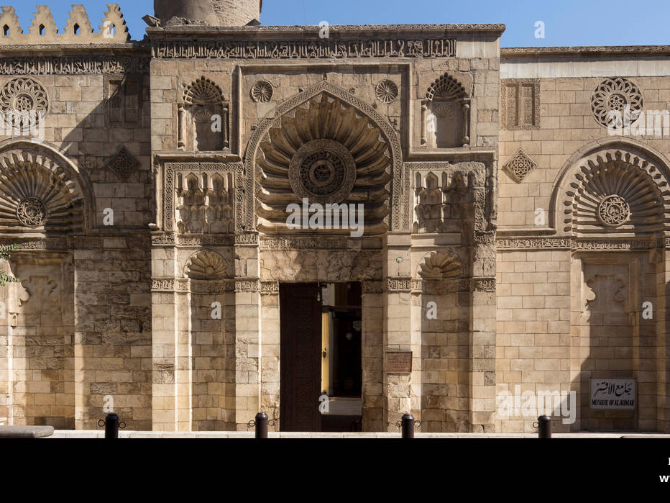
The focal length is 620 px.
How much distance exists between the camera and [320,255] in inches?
481

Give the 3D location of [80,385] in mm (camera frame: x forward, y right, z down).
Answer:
(11881, -4949, 2596)

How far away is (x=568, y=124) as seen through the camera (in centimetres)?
1219

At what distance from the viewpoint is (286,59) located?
1178 cm

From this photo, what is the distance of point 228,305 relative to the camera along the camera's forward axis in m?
11.8

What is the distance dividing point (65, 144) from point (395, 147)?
21.4 feet

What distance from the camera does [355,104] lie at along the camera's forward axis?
458 inches

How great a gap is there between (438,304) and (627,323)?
12.8ft

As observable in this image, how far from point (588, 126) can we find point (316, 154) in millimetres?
5374

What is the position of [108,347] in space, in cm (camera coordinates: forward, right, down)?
(1199, -443, 187)

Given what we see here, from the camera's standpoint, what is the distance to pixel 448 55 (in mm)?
11670

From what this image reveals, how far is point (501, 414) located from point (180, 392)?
6114 millimetres

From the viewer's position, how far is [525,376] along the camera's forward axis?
11.9 meters

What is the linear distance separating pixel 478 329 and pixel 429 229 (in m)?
2.05

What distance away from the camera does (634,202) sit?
12318 mm

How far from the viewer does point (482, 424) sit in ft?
36.5

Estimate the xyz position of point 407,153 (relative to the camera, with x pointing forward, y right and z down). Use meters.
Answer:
(11.51, 1.34, -1.82)

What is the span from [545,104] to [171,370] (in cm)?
887
